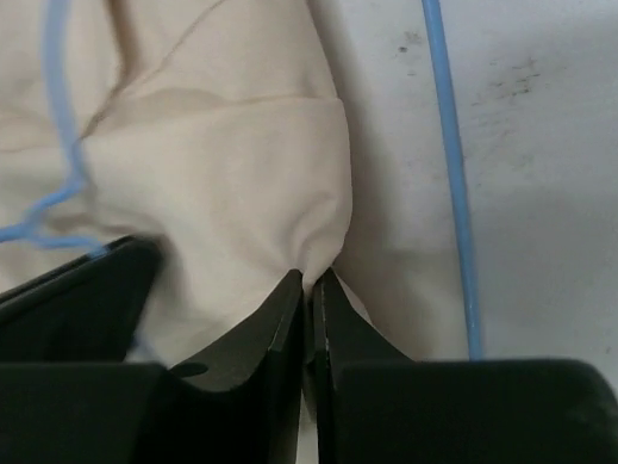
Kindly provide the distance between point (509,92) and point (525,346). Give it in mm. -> Estimated: 75 mm.
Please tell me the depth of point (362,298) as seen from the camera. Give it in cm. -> Estimated at 17.5 cm.
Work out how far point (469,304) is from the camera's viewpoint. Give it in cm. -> About 14.4 cm from the camera.
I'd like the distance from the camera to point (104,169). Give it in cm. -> Estimated at 18.6 cm.
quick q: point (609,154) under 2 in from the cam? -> nope
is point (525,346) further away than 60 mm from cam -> yep
